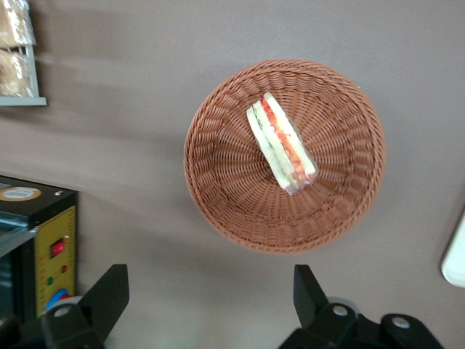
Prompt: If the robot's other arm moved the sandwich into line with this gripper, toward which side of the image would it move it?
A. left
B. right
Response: A.

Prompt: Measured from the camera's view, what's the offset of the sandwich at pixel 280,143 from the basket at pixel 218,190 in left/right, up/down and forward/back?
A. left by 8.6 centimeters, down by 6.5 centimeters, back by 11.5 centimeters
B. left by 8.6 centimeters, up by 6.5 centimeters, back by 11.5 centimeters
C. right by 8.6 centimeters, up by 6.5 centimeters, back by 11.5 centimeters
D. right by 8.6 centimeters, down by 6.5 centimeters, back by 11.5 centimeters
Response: C.

